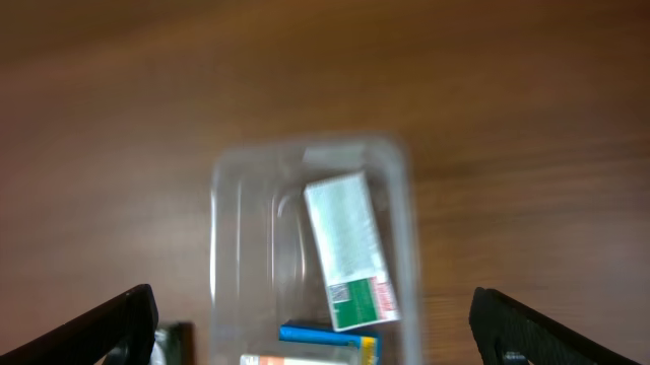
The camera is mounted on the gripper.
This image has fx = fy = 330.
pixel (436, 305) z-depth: 28 cm
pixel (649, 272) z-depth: 25 cm
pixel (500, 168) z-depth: 29 cm
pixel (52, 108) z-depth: 40 cm
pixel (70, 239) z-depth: 36 cm
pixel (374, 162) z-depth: 31 cm
